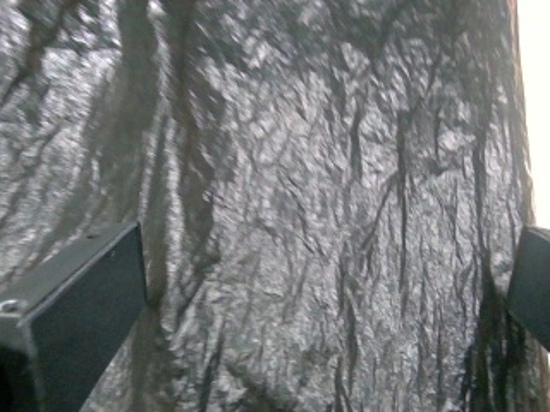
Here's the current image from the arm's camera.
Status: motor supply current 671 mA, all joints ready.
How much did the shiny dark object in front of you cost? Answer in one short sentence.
I can't tell its price from the photo.
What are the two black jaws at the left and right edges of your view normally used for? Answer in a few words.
Gripping and holding objects
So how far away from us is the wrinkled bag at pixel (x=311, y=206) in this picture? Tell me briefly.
The wrinkled bag at pixel (x=311, y=206) has a depth from the camera of 131 mm.
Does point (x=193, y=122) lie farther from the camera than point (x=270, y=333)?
Yep.
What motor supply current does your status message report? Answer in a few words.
671 mA
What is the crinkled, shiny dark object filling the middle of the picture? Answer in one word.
Bag
